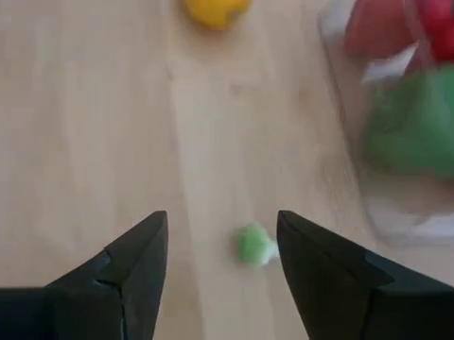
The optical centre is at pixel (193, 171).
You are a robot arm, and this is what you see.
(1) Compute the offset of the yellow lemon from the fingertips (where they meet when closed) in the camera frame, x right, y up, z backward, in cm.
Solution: 0.4, 13.8, -12.1
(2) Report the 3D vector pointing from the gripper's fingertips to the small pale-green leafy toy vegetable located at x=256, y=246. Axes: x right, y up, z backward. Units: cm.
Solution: 2.8, -3.0, -8.8
